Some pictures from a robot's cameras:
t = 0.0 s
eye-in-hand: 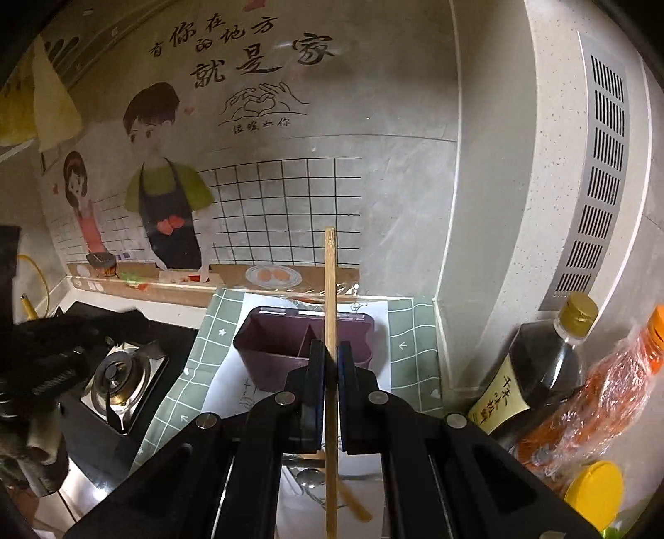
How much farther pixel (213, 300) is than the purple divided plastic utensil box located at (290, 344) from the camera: 8.9 centimetres.
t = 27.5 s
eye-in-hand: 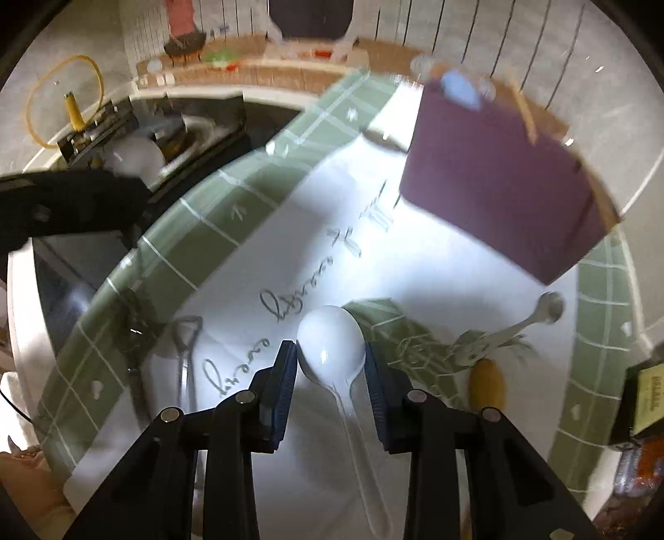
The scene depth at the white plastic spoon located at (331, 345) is 13.0 centimetres.
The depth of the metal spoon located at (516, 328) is 15.9 centimetres.
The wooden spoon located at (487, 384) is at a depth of 13.4 centimetres.
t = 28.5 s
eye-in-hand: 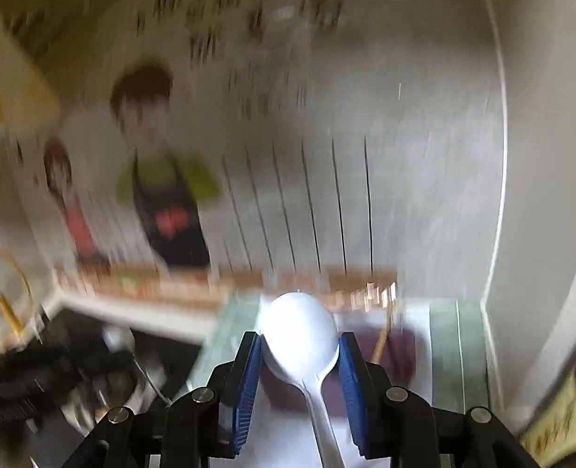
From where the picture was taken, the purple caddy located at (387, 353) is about 30.8 centimetres away.
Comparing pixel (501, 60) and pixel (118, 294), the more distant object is pixel (118, 294).
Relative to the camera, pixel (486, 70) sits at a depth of 23.3 centimetres.
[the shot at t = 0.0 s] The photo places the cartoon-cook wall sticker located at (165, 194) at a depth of 40.2 centimetres.
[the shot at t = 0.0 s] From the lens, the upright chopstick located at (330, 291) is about 14.2 centimetres away.
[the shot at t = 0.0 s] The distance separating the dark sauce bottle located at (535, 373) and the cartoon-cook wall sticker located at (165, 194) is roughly 60.3 centimetres.
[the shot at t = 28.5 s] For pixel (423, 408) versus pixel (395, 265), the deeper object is pixel (395, 265).
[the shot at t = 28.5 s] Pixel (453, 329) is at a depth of 35.1 centimetres.
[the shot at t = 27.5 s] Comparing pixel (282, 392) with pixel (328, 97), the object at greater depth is pixel (328, 97).
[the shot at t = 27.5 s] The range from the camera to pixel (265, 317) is 15.7 centimetres.
